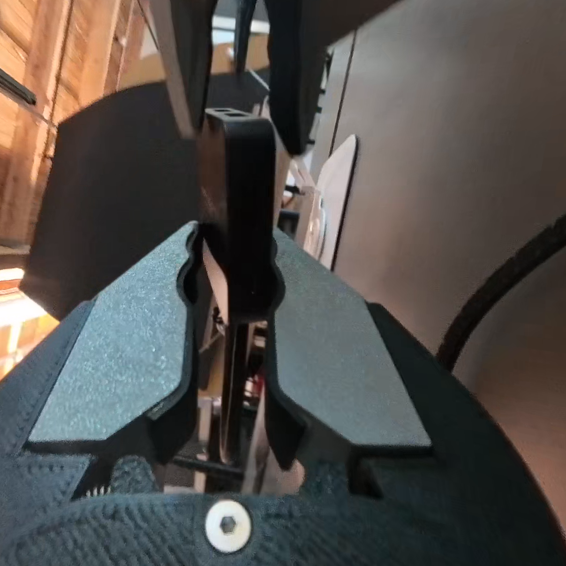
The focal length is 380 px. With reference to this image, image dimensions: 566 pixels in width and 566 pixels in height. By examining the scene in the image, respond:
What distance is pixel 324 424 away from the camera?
7.0 centimetres

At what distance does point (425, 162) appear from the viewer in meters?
0.223

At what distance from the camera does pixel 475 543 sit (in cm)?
5.8

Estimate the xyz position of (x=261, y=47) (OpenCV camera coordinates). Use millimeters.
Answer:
(-22, -215, 330)

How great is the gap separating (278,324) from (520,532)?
51 mm

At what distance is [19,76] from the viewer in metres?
3.493

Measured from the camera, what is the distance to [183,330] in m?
0.084

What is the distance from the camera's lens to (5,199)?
11.935 ft

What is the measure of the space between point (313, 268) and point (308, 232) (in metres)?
0.370

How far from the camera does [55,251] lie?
48.1cm

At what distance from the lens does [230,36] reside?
766mm

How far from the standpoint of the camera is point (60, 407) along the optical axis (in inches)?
2.58

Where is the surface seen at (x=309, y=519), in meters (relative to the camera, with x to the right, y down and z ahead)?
(0.003, 0.031, 0.053)

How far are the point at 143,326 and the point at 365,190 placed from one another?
0.274m

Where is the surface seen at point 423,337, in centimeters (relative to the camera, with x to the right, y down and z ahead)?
(6.4, 2.4, 19.0)
